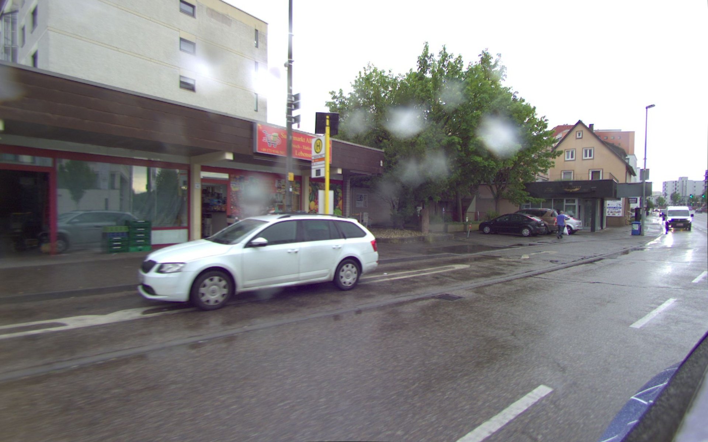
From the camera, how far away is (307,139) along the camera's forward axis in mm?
13239

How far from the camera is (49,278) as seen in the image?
681 cm

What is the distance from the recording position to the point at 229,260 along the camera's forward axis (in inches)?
230

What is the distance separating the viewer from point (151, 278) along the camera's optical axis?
5533 mm

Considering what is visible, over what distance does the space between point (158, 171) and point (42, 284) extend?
19.7 ft

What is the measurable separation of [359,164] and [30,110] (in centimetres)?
1090

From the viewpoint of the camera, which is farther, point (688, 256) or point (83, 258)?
point (688, 256)

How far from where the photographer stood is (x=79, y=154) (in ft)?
33.0

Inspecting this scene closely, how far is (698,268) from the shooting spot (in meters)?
11.1

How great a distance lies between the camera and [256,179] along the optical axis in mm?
14470

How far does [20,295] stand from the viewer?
18.8 ft

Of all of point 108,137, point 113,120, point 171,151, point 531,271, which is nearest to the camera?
point 113,120

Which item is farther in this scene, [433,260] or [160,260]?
[433,260]

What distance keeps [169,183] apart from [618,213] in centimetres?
4937

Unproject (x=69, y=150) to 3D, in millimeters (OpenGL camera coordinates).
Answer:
(-7545, 1719, -9880)

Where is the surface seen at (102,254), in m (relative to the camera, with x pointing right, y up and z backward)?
(-6.60, -0.98, -9.78)

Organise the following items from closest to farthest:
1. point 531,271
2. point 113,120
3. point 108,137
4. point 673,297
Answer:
point 673,297 < point 113,120 < point 108,137 < point 531,271

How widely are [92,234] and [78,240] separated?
0.34m

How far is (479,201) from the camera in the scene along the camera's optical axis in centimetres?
3798

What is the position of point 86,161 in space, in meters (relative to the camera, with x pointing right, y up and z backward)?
(-7.35, 1.50, -10.23)

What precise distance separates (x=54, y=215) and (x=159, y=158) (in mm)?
3169

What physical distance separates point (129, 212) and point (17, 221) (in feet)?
11.3

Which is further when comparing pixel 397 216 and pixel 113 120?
pixel 397 216
